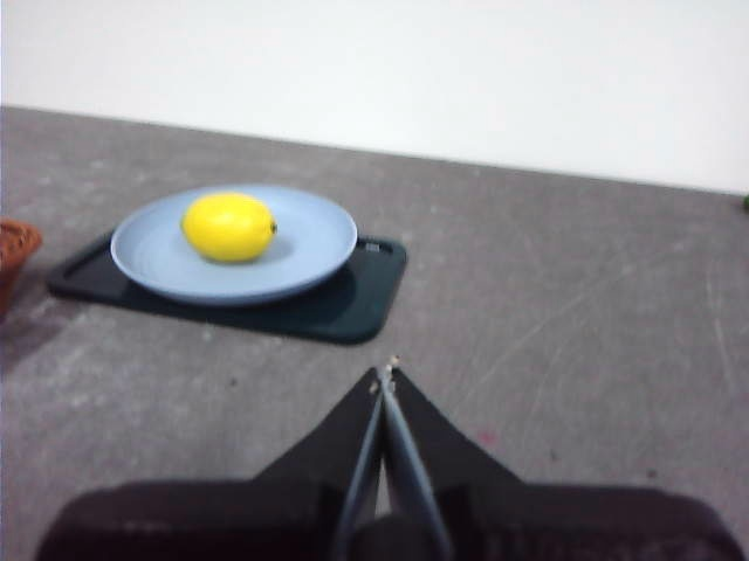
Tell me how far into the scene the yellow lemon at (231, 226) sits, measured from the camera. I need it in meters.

I'd estimate 0.414 meters.

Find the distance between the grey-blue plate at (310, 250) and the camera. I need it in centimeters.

Close to 46.7 centimeters.

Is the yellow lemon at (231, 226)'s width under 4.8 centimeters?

No

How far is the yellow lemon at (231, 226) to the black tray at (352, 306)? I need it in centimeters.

I'd say 11.5 centimeters.

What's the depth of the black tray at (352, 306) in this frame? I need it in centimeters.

About 40.8 centimeters from the camera.

